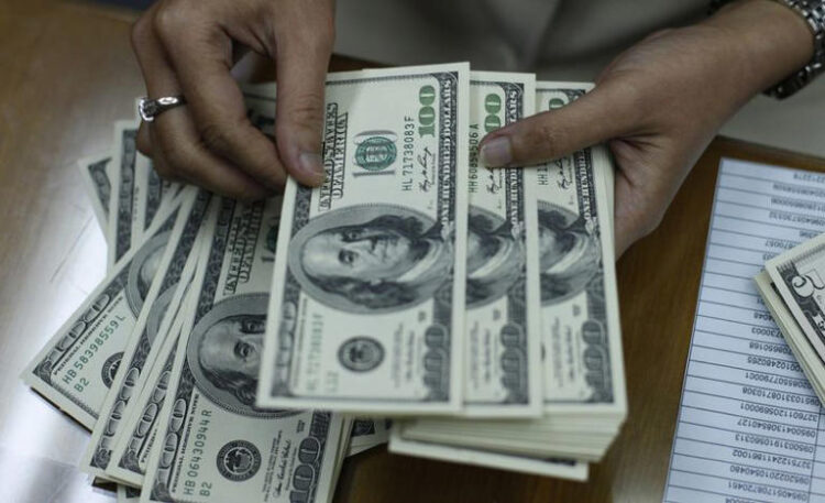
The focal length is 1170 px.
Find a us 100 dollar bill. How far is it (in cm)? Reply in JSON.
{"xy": [376, 252], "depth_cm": 47.3}
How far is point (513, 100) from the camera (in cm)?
51.5
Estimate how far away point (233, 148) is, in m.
0.496
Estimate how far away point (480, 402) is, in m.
0.440
